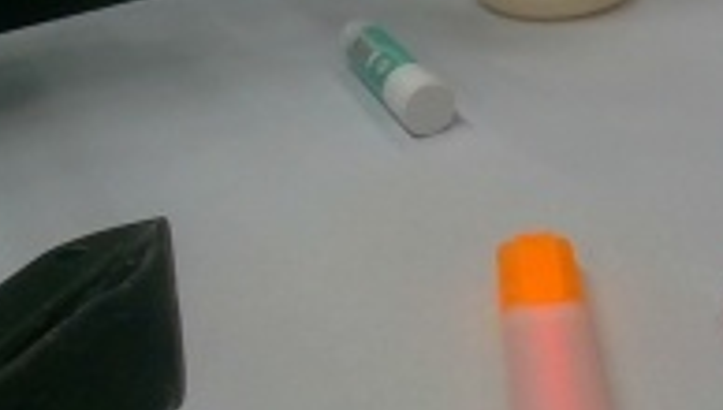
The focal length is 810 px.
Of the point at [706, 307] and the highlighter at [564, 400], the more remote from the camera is the point at [706, 307].
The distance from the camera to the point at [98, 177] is 37.9 cm.
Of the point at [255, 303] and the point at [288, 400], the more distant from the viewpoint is the point at [255, 303].
